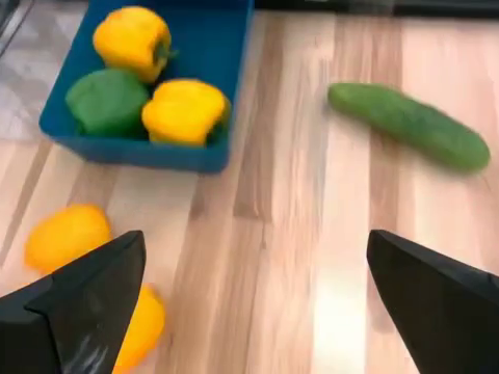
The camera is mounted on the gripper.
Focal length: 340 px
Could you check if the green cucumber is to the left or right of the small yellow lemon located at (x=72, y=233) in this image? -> right
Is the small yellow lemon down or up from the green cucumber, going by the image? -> down
